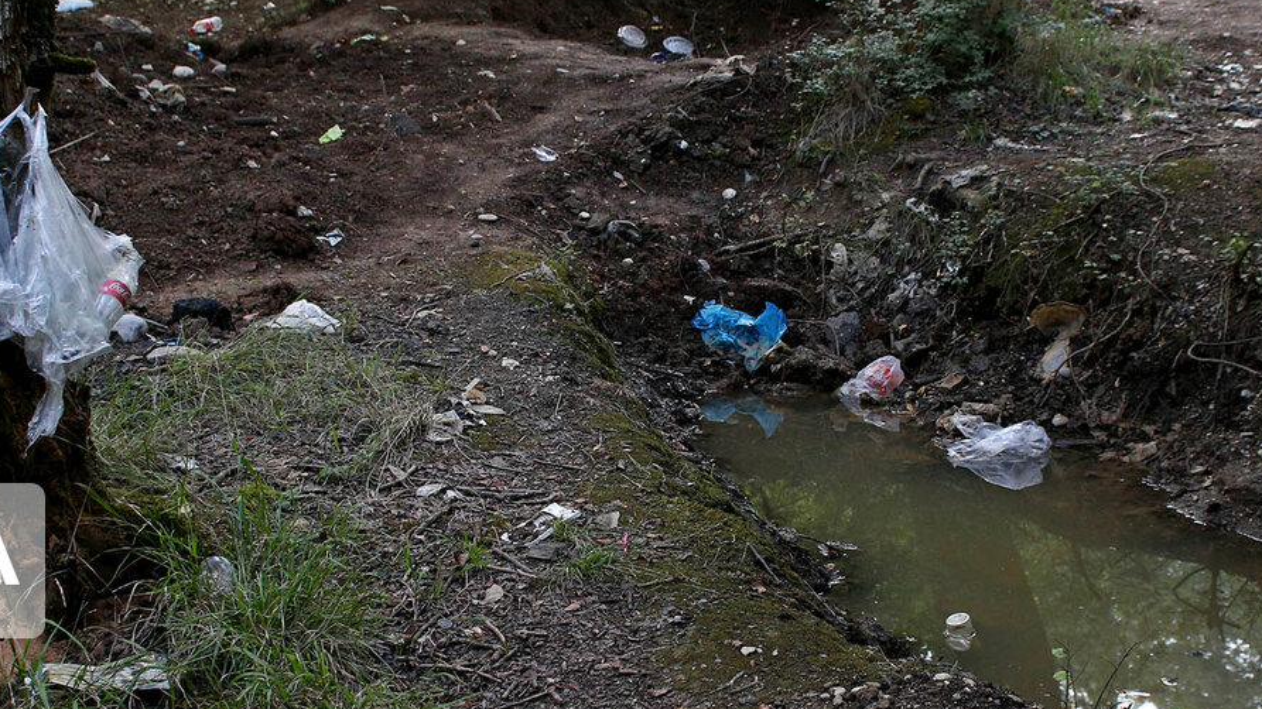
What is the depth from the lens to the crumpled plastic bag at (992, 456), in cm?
415.2
